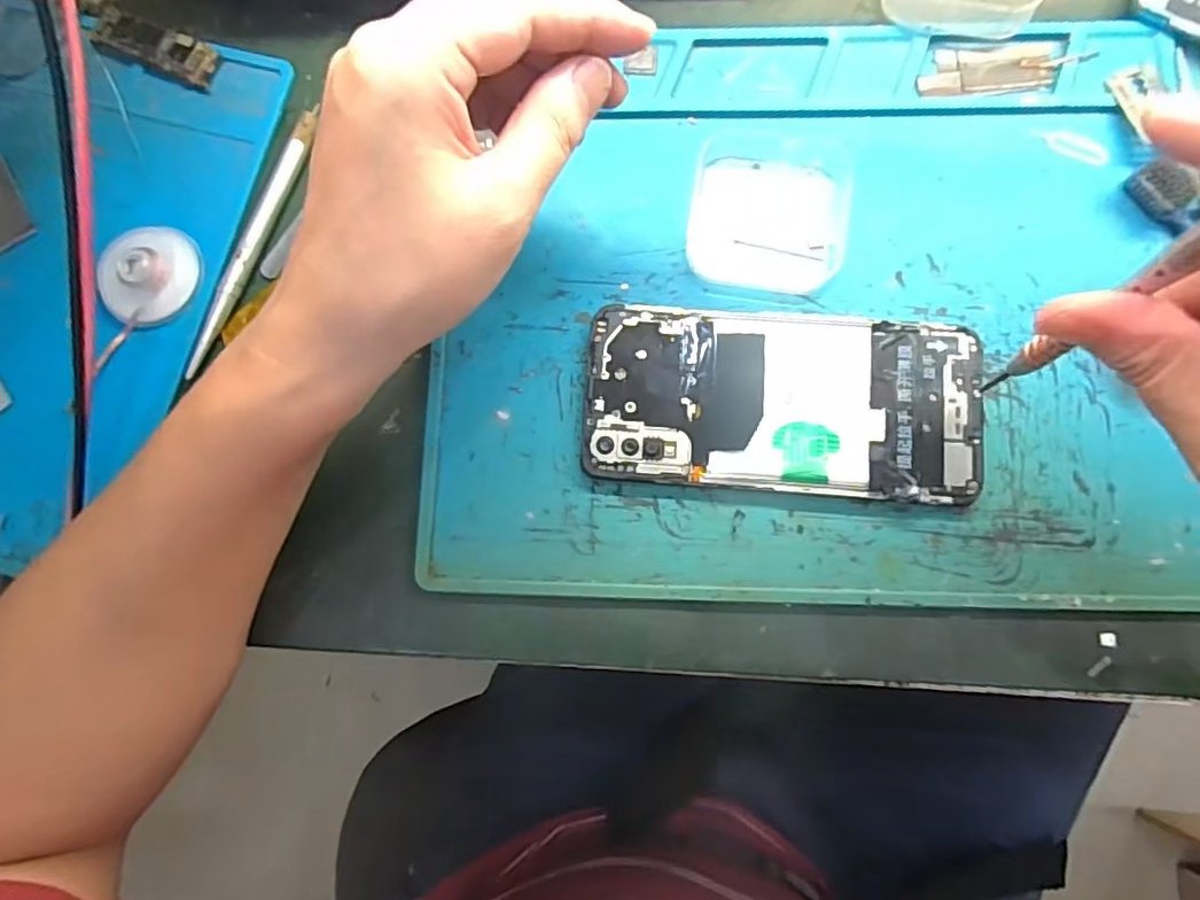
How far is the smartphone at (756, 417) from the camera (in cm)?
25.5
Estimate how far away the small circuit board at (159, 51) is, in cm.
29.0
